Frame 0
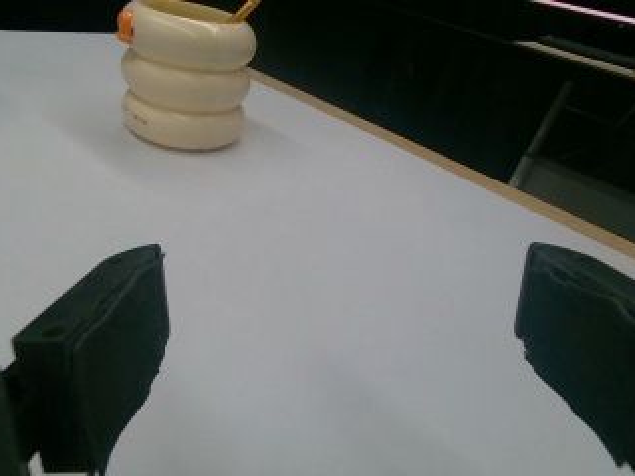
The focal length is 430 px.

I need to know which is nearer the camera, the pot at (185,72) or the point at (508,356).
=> the point at (508,356)
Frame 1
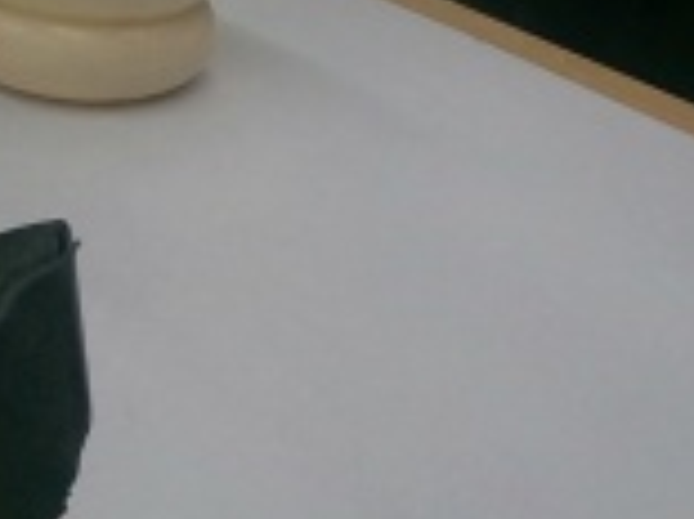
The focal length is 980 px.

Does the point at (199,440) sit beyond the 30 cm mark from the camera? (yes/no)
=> no
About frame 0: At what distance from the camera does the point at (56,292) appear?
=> ~19.8 cm
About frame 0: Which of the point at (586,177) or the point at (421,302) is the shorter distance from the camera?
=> the point at (421,302)
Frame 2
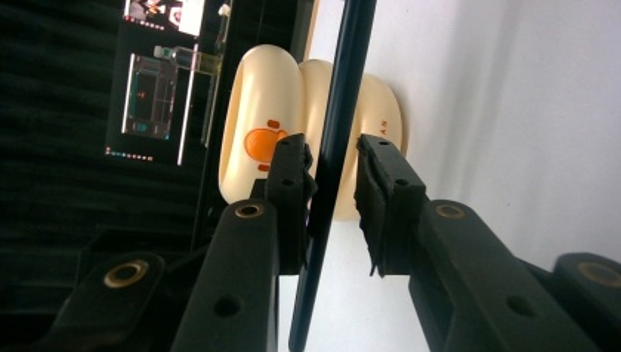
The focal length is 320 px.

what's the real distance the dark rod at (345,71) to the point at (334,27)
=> ~29.1 cm
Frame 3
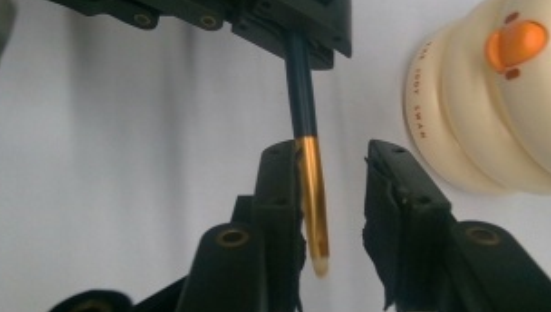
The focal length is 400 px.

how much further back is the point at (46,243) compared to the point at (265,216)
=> ~9.8 cm
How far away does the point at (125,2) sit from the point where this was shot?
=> ~12.8 cm
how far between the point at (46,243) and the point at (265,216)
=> ~13.9 cm
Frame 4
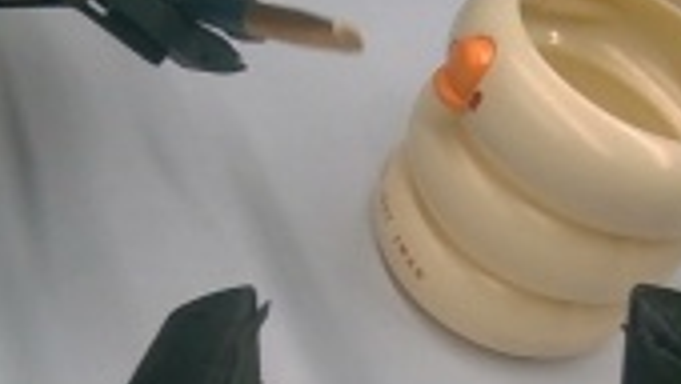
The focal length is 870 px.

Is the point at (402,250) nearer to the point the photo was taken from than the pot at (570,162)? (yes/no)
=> no
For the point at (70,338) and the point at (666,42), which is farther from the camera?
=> the point at (666,42)
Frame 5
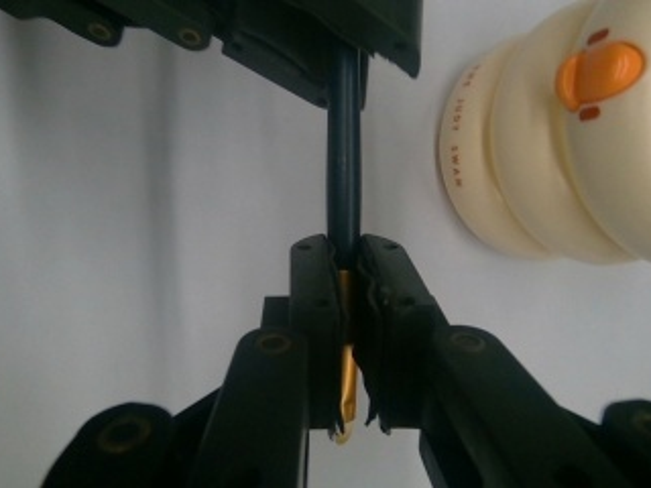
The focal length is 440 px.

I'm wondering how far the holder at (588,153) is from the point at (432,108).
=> ~8.7 cm
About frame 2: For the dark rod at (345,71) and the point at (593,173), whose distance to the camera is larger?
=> the point at (593,173)
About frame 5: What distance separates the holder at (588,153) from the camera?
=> ~13.5 cm
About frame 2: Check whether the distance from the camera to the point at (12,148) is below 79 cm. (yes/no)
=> no
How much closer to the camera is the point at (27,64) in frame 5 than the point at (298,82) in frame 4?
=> 21.6 cm
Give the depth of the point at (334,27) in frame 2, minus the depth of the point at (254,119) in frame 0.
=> -11.3 cm
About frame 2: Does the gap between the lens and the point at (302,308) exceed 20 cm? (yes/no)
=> no
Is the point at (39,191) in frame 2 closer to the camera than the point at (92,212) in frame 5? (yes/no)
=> no
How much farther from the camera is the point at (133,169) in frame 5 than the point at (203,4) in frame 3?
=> 3.4 cm
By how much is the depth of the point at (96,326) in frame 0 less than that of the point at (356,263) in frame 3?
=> 14.4 cm
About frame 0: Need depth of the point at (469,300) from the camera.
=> ~26.9 cm
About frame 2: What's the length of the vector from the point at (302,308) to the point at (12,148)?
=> ~226.5 cm
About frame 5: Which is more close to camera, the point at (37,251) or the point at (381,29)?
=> the point at (381,29)
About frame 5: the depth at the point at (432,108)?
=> ~20.9 cm
